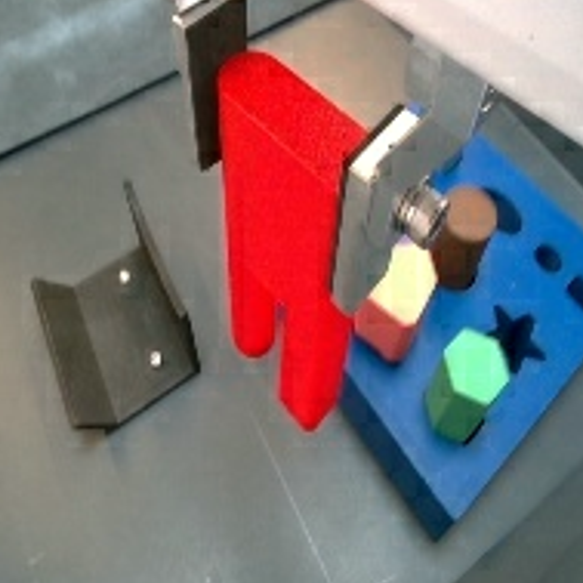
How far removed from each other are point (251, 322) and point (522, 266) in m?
0.30

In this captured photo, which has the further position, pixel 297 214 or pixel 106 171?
pixel 106 171

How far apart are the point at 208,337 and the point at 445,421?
20.7 centimetres

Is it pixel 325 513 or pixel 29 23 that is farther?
pixel 29 23

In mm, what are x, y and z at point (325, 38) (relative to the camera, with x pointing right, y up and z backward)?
(42, 238, -609)

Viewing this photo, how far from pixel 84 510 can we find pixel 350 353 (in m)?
0.23

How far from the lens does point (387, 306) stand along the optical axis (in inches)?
12.99

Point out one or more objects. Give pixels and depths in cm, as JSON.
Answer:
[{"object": "board", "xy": [538, 368], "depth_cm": 37.1}, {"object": "fixture", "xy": [112, 313], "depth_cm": 43.0}]

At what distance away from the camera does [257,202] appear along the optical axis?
0.14 meters

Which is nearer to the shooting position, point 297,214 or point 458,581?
point 297,214

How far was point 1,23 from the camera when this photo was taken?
49.7cm

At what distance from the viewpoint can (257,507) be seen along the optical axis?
37.0 cm

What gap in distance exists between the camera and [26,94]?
0.51 metres

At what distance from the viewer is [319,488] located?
0.38m

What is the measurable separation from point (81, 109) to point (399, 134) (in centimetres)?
52.3

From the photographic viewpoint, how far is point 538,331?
0.39 metres

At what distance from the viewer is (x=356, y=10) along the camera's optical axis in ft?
2.08

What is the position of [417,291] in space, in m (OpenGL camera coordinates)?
(0.086, 0.000, -0.335)
